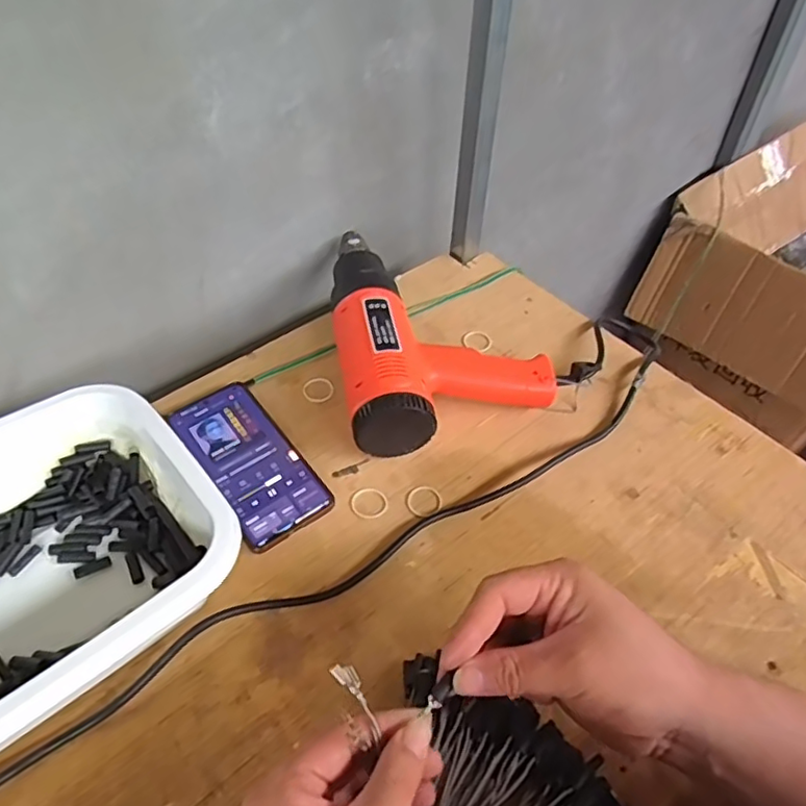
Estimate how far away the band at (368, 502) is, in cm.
51.1
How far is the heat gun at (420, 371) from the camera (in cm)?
60.8
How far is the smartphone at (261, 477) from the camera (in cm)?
53.2
